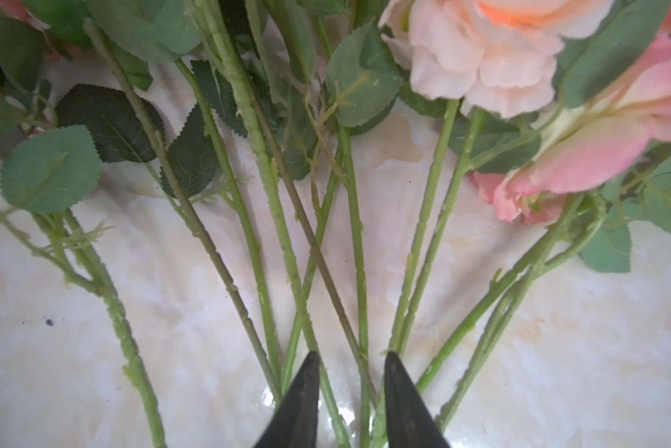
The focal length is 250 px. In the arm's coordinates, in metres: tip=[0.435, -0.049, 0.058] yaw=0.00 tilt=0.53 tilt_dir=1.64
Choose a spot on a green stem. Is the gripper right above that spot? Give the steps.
Green stem: at (93, 29)
Spot straight below the gripper: (350, 332)
Gap right in the picture ≈ -0.128 m
Gap up in the picture ≈ 0.143 m
Picture right, in the arm's axes = (cos(yaw), sin(yaw)) = (cos(0.00), sin(0.00)) = (1.000, 0.000)
Picture up, in the arm's axes = (-sin(yaw), cos(yaw)) = (0.000, 1.000)
Move = gap right × picture right + gap up × picture up = -0.128 × (1.000, 0.000) + 0.143 × (0.000, 1.000) = (-0.128, 0.143) m
Goal = tip + move = (0.435, -0.049) + (-0.128, 0.143) = (0.307, 0.094) m
Length of the move = √((-0.128)² + 0.143²) = 0.192 m
Lined up (within 0.02 m)? 0.192 ≥ 0.02, so no
